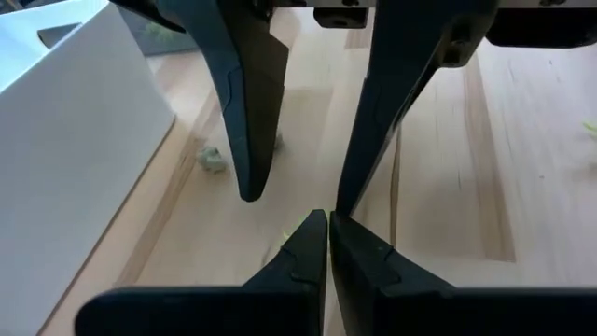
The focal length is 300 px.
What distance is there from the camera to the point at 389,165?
15.2 cm

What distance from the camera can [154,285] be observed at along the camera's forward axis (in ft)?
0.466

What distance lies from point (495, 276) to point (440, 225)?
2.6 centimetres

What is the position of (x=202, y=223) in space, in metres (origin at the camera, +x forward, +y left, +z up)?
(0.158, 0.052, -0.028)

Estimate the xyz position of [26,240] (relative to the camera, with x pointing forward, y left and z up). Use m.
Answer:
(0.132, 0.122, -0.031)

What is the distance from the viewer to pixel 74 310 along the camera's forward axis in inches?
5.66

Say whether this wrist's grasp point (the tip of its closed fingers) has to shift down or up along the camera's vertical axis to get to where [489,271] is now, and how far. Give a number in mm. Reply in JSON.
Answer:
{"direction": "down", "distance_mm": 18}

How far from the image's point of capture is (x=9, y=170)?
0.123m

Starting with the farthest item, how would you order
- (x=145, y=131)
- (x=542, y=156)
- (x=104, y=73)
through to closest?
(x=145, y=131), (x=104, y=73), (x=542, y=156)

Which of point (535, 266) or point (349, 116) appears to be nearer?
point (535, 266)

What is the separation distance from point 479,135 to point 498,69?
0.055m

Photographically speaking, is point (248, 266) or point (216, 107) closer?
point (248, 266)

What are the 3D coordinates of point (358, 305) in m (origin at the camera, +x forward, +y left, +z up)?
(0.071, -0.014, -0.032)

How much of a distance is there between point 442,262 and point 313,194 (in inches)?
2.55

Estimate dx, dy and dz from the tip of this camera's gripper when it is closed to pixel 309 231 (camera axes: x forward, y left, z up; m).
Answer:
(-0.024, 0.008, 0.002)

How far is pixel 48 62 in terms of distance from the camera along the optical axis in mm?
134

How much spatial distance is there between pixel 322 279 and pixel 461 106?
14.5cm

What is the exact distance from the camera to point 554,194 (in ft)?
0.404

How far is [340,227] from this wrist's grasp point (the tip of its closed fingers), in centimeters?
2.1

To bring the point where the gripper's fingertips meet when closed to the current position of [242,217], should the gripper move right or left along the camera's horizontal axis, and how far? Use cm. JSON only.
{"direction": "left", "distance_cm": 4.0}

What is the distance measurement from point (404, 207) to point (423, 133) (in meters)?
0.047

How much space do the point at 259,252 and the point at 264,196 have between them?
31 millimetres

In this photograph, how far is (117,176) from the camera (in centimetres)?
17.5

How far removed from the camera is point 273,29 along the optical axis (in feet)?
0.902

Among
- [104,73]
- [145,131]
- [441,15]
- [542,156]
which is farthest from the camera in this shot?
[145,131]

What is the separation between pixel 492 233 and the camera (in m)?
0.120
